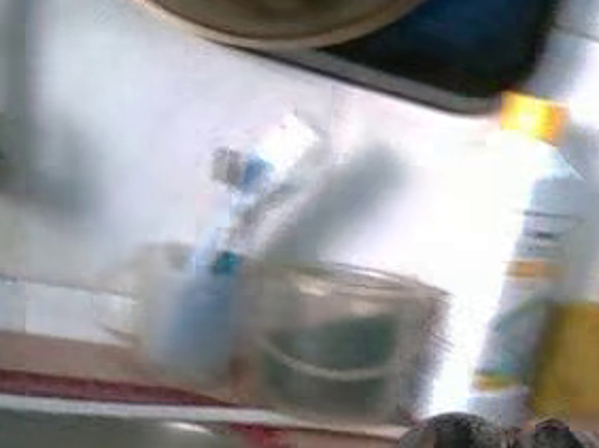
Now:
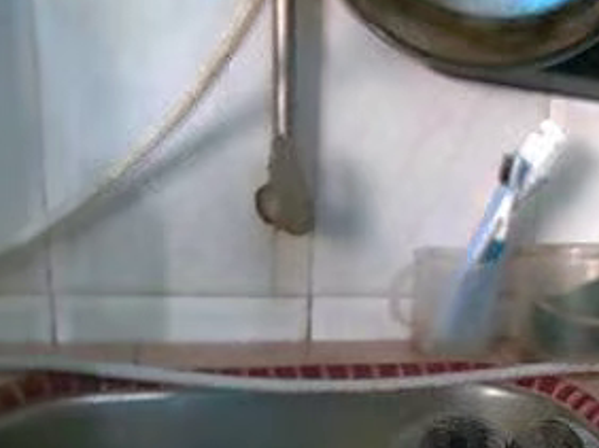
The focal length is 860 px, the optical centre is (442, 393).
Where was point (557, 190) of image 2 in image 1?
[343, 199]
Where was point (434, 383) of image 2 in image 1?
[123, 413]
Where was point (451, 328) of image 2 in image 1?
[170, 347]
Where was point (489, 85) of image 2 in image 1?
[265, 60]
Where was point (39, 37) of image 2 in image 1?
out of view
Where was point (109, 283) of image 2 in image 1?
out of view
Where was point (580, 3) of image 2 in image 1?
out of view
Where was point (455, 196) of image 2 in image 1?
[213, 187]
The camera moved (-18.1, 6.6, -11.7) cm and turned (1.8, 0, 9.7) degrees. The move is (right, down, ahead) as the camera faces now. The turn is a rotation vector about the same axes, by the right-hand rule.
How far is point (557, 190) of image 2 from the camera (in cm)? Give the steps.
In image 1: (343, 199)
Lens distortion: small
Without the rotation = (343, 199) rotated by (-1.8, 0, -9.7) degrees = (315, 246)
Shift in x = 315 − 557 = -242 px
Pixels from centre = 315 − 442 = -127 px
Depth = (focal length × move right − pixels from centre × move ahead) ÷ shift = (860 × (-18.1) − (-127) × (-11.7)) ÷ (-242) = (-15566 − 1485.9) ÷ (-242) = -17051.9 ÷ (-242) = 70.5 cm
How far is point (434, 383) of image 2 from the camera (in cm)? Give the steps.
In image 1: (123, 413)
Lens distortion: small
Without the rotation = (123, 413) rotated by (-1.8, 0, -9.7) degrees = (133, 494)
Shift in x = 133 − 434 = -301 px
Pixels from centre = 133 − 442 = -309 px
Depth = (focal length × move right − pixels from centre × move ahead) ÷ shift = (860 × (-18.1) − (-309) × (-11.7)) ÷ (-301) = (-15566 − 3615.3) ÷ (-301) = -19181.3 ÷ (-301) = 63.7 cm
